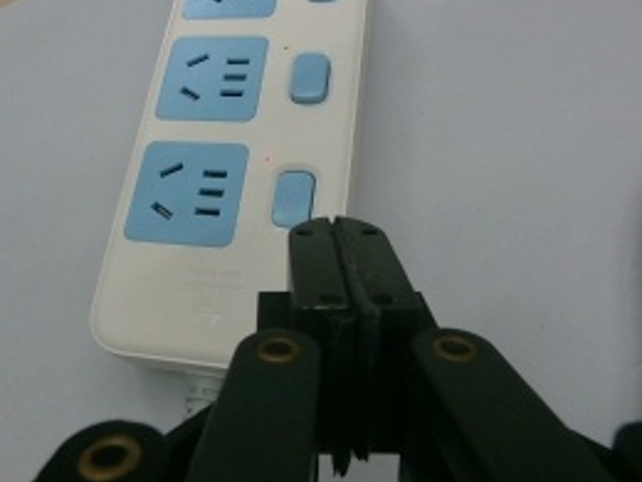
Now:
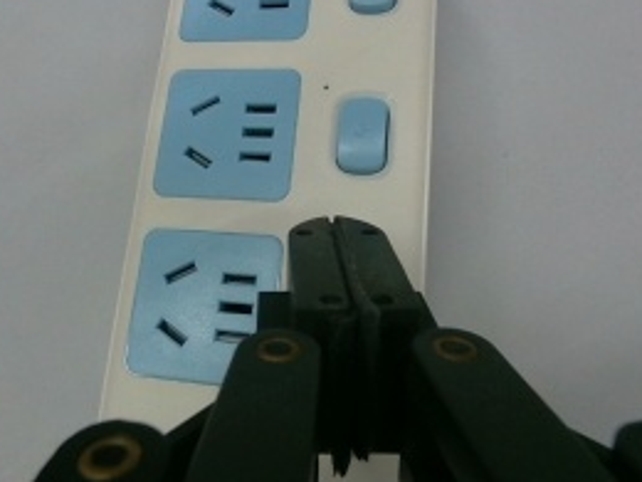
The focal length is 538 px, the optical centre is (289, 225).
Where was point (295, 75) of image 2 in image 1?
[264, 40]
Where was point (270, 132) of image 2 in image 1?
[244, 76]
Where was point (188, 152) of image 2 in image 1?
[183, 90]
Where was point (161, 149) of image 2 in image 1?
[163, 89]
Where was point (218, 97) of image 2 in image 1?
[207, 55]
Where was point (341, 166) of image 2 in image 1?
[294, 99]
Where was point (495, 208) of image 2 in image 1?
[413, 150]
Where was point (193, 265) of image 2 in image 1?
[181, 166]
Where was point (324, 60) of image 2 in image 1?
[286, 31]
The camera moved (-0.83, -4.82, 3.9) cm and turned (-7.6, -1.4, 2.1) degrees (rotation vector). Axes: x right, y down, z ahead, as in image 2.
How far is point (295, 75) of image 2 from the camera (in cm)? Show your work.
Match in image 1: (264, 40)
Lens distortion: small
Corrected for the turn = (264, 40) rotated by (7.6, 1.4, -2.1) degrees = (268, -43)
Shift in y = -43 - 75 = -118 px
Pixels from centre = -43 - 225 = -268 px
Depth = (focal length * move down - pixels from centre * move ahead) / shift = (538 * (-4.82) - (-268) * 3.9) / (-118) = (-2593.16 - (-1045.2)) / (-118) = -1547.96 / (-118) = 13.1 cm
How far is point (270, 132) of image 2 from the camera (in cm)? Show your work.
Match in image 1: (244, 76)
Lens distortion: small
Corrected for the turn = (244, 76) rotated by (7.6, 1.4, -2.1) degrees = (248, -2)
Shift in y = -2 - 132 = -134 px
Pixels from centre = -2 - 225 = -227 px
Depth = (focal length * move down - pixels from centre * move ahead) / shift = (538 * (-4.82) - (-227) * 3.9) / (-134) = (-2593.16 - (-885.3)) / (-134) = -1707.86 / (-134) = 12.7 cm
